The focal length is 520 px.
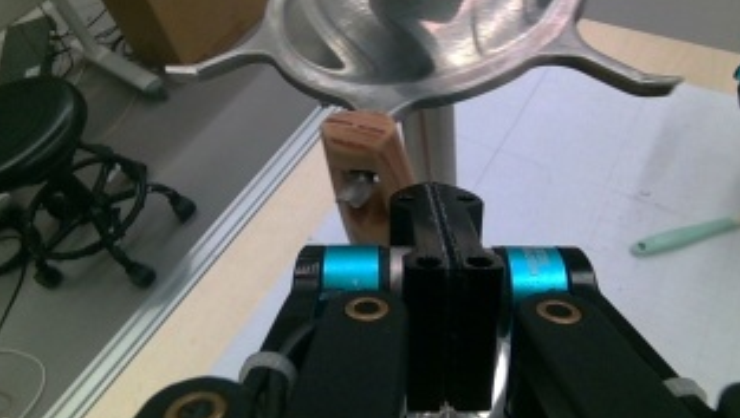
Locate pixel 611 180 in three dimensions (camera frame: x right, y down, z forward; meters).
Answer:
(0.261, -0.031, 0.548)

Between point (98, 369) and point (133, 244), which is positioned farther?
point (133, 244)

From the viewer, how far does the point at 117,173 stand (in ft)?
4.680

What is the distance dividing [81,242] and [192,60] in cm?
69.7

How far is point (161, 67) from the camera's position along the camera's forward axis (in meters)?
1.790

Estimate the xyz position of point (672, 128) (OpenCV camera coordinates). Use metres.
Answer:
(0.346, -0.092, 0.576)

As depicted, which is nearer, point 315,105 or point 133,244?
point 133,244

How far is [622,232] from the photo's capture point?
512 mm

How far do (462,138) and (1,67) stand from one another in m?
1.987

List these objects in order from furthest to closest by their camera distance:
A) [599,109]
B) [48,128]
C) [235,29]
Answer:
[235,29] → [48,128] → [599,109]

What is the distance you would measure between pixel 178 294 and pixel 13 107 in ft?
1.794

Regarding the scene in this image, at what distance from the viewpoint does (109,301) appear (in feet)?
4.272

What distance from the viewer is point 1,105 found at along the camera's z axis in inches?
43.71

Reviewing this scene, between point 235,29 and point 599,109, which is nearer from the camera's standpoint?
point 599,109

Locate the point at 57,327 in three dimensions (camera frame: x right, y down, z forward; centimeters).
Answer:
(-77.2, 29.2, 128.2)

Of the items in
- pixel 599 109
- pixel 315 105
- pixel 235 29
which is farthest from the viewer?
pixel 235 29

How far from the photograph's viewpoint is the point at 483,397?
91 millimetres

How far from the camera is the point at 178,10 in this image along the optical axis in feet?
5.209

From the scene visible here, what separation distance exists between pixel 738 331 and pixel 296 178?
479 millimetres

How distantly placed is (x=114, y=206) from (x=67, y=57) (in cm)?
90.7

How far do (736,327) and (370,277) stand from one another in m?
0.489

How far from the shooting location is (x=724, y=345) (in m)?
0.436

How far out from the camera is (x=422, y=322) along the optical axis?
86 millimetres
